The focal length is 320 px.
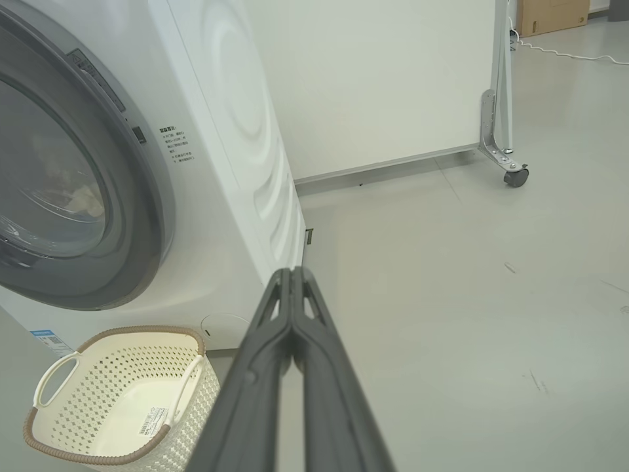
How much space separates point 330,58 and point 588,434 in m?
0.944

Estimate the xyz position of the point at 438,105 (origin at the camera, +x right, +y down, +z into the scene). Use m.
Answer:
(0.366, -0.389, 0.986)

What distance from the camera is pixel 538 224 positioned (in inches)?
31.26

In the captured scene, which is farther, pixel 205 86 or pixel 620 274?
pixel 620 274

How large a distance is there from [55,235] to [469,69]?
3.556ft

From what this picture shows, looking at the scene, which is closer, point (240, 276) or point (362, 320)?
point (240, 276)

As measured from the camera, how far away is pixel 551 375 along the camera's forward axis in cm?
51.0

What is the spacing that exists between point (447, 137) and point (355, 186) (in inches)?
12.81

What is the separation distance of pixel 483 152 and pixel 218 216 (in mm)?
910

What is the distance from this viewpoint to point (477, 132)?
1.041 m

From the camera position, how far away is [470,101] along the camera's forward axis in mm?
985

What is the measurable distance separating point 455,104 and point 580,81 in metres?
0.967

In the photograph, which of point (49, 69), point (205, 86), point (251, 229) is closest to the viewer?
point (49, 69)

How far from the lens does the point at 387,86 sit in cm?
95.1

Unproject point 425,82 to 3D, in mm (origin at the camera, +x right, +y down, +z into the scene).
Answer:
(318, -440, 950)

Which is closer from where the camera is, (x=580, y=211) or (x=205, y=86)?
(x=205, y=86)

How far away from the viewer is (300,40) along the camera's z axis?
0.872 meters

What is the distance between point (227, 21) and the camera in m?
0.515

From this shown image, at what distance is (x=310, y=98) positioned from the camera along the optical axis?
37.74 inches

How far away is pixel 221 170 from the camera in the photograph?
42.7 cm

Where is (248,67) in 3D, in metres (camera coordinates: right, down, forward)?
(-0.124, -0.315, 0.600)

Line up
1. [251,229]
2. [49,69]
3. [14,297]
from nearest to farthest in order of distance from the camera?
[49,69] < [251,229] < [14,297]

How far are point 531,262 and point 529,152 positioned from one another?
0.550 meters
